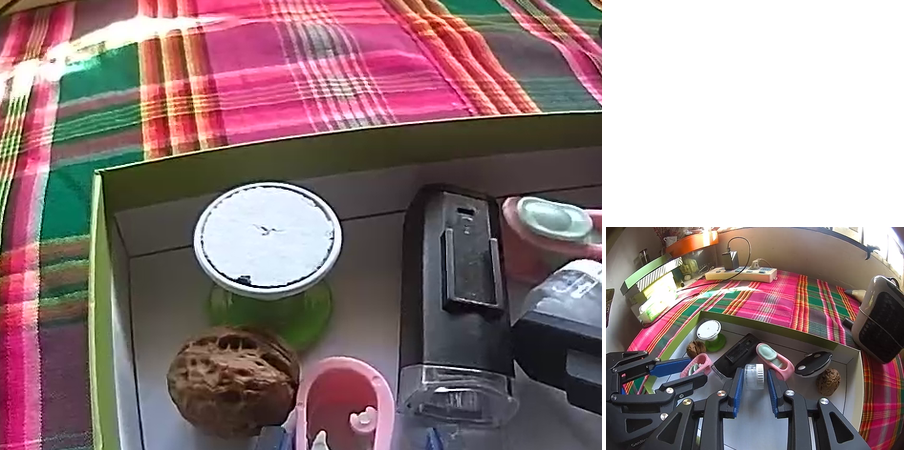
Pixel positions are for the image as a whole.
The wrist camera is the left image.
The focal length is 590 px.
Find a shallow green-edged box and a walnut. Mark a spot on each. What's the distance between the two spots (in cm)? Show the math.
Shallow green-edged box: at (105, 371), depth ≈ 11.4 cm
Walnut: at (233, 381), depth ≈ 12.0 cm
Difference in the image plane ≈ 2.7 cm
Depth difference = 12.0 - 11.4 = 0.6 cm
Straight-line distance = sqrt(difference in the image plane^2 + depth difference^2) = sqrt(2.7^2 + 0.6^2) = 2.8 cm
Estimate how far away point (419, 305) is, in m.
0.143
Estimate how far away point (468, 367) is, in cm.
13.2
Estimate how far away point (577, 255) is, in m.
0.158
